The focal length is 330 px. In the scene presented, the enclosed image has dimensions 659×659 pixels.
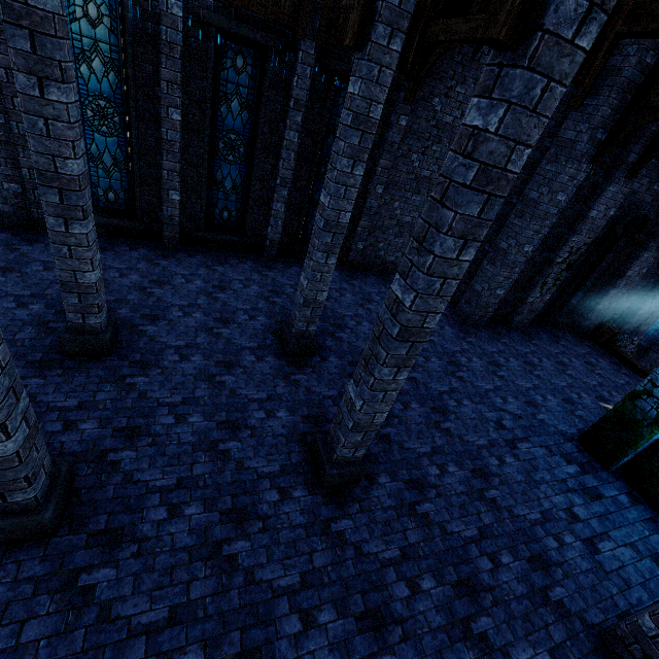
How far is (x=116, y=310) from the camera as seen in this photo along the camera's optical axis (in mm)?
7145

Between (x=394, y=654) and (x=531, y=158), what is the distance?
11.6 m

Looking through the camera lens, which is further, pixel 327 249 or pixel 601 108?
pixel 601 108

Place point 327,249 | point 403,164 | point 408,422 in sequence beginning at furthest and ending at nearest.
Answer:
point 403,164
point 408,422
point 327,249

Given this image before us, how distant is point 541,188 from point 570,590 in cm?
892

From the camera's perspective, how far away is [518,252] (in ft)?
31.7

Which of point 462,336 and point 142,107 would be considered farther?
point 462,336

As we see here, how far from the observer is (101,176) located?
877 cm

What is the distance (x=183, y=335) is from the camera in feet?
23.3

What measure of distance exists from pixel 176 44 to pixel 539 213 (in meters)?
9.75

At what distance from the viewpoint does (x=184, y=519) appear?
4340 mm

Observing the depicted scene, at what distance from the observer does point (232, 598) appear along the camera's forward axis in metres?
3.83

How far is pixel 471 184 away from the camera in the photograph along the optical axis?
2.73m

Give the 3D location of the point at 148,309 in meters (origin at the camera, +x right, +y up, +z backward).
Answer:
(-4.09, 0.45, -7.45)

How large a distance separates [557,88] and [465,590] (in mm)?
5814

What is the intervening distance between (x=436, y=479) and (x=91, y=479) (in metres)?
5.36

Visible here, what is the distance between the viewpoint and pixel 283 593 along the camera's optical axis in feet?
13.1

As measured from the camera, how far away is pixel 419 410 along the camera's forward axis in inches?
284

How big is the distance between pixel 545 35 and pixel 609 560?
751 cm

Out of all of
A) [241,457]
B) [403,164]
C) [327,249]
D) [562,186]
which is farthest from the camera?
[403,164]

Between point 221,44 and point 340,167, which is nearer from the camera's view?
point 340,167

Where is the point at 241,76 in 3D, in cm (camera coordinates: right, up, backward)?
(-222, 638, -831)

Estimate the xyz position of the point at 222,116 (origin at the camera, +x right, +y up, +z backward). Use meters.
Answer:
(-2.82, 5.63, -8.72)
